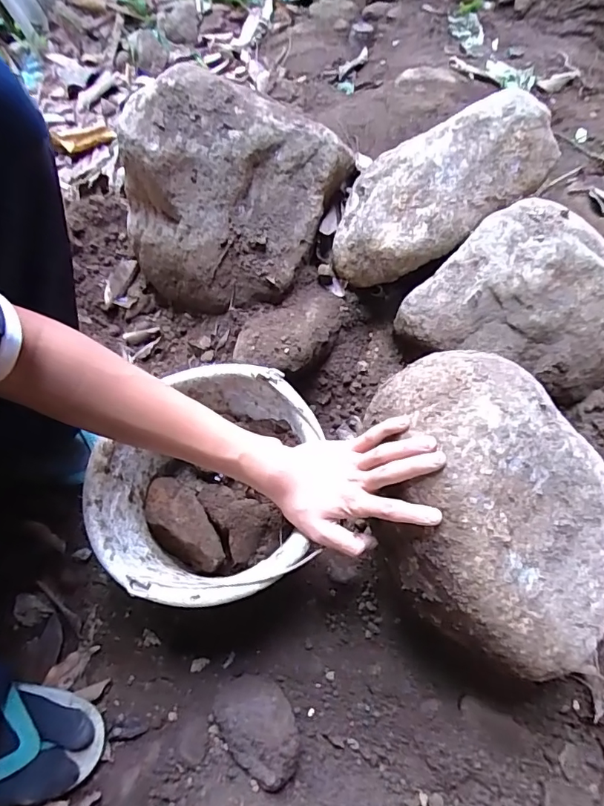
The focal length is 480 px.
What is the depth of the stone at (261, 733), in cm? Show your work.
Opposite edges: (231, 680), (282, 788)
Physical size ≈ 12.6 cm
Size in pixels = √((282 − 231)² + (788 − 680)²) = 119 px
Depth = focal length × physical size ÷ size in pixels = 480 × 12.6 ÷ 119 = 50.8 cm
